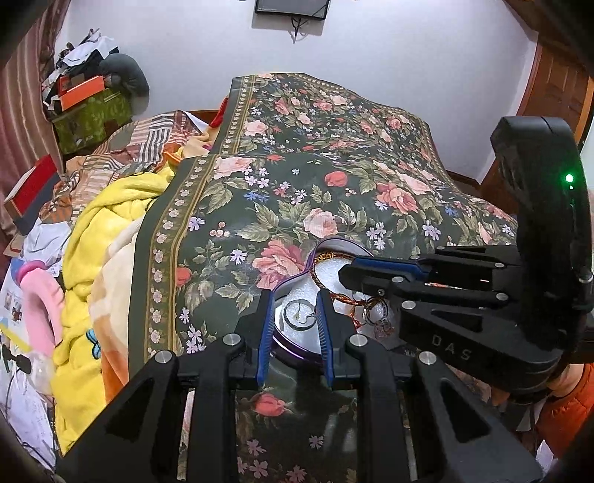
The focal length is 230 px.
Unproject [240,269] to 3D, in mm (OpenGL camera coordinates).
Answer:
(-46, -24, -177)

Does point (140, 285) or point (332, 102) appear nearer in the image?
point (140, 285)

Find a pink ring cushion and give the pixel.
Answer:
(37, 297)

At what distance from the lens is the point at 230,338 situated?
0.078 meters

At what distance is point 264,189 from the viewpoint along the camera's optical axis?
0.813 ft

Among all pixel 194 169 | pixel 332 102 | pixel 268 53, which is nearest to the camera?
pixel 194 169

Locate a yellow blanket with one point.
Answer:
(100, 242)

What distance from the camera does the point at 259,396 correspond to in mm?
121

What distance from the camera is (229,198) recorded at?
22.7 centimetres

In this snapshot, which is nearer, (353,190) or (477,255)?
(477,255)

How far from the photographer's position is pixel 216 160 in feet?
0.931

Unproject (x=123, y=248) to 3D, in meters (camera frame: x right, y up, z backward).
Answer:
(-0.187, -0.009, -0.192)

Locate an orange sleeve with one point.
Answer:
(568, 409)

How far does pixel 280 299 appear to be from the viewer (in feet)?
0.480

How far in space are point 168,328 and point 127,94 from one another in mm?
1640

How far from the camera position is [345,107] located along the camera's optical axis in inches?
25.03

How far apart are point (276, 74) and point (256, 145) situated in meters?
0.350

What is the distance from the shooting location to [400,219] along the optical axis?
0.232m

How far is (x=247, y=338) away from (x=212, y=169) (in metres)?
0.244

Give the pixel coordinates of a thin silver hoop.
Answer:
(300,315)

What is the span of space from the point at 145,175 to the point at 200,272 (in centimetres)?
26.6
